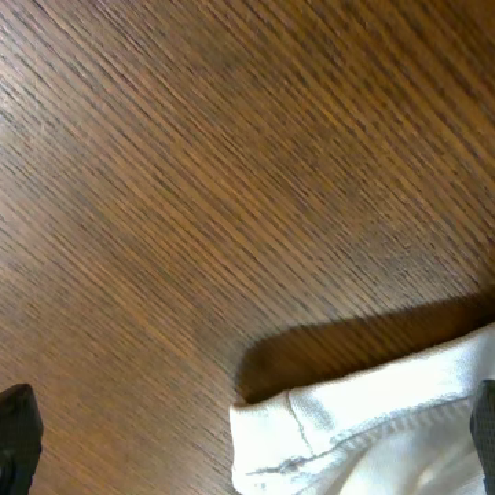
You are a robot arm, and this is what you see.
- In a straight line, how far is the white fabric at pixel (363, 433) from the fingertips? Give it in mm.
- Looks like 41 millimeters.
